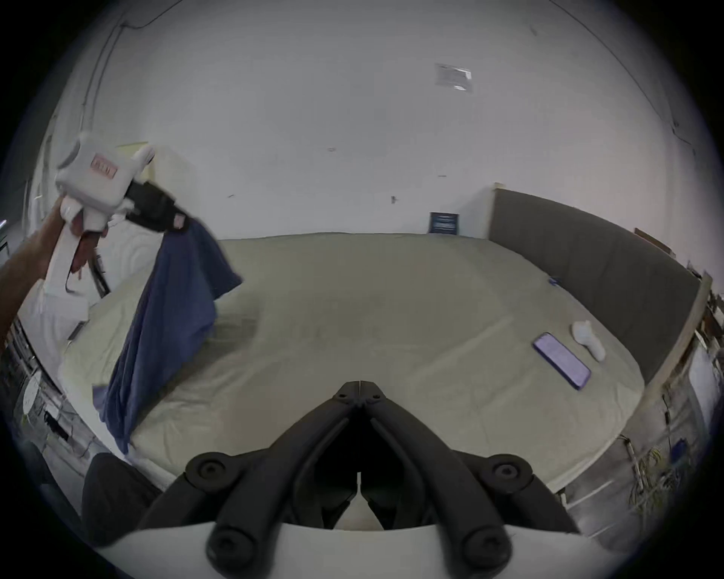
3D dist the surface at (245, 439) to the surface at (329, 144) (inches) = 48.4
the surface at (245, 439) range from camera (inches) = 9.0
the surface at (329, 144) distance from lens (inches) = 37.9
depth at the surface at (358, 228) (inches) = 46.6
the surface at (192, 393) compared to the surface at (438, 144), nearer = surface at (192, 393)
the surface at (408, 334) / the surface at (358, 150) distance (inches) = 39.4
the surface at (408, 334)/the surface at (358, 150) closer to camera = surface at (408, 334)
